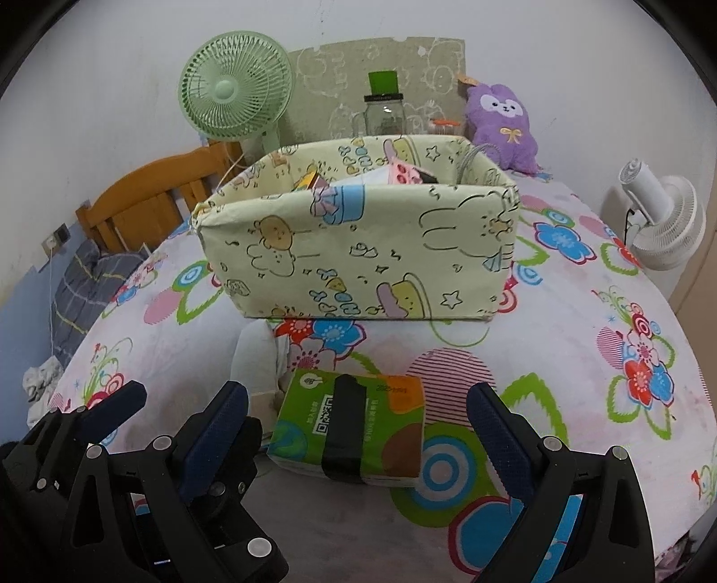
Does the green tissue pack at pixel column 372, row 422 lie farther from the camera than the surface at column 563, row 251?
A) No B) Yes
A) No
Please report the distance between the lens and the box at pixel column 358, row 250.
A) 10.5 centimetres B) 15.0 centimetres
B) 15.0 centimetres
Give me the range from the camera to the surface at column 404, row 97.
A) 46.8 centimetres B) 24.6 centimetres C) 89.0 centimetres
A) 46.8 centimetres
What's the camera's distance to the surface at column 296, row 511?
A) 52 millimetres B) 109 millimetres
B) 109 millimetres
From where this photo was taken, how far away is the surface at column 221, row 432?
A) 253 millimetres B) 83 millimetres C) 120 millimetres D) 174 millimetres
B) 83 millimetres
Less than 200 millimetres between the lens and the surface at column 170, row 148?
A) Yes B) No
B) No
